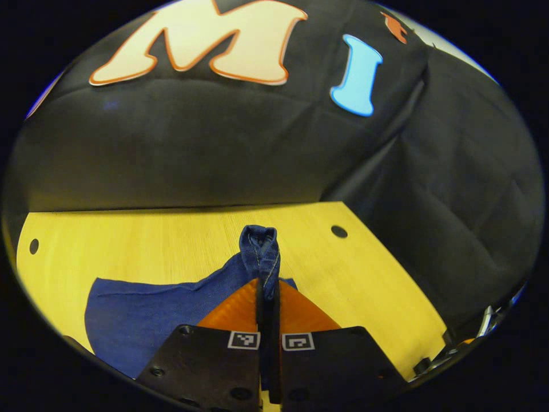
Guess how far point (251, 316) is from the lens.
A. 4 cm
B. 2 cm
C. 8 cm
Answer: C
Kindly provide the distance between point (291, 311) and point (284, 320).
A. 2 cm
B. 1 cm
Answer: B
Compute the depth of point (313, 312) in camera coordinates.
A. 3 cm
B. 4 cm
C. 8 cm
D. 6 cm
Answer: C
How far back from the lens is point (294, 307)?
A. 9 cm
B. 5 cm
Answer: A
Checking: how far is point (293, 316) from my camera right now?
A. 8 cm
B. 4 cm
Answer: A
Estimate depth: point (317, 320).
A. 7 cm
B. 3 cm
C. 12 cm
D. 5 cm
Answer: A
how far away is point (291, 311) from the camera in this shot
A. 74 cm
B. 18 cm
C. 9 cm
D. 36 cm
Answer: C
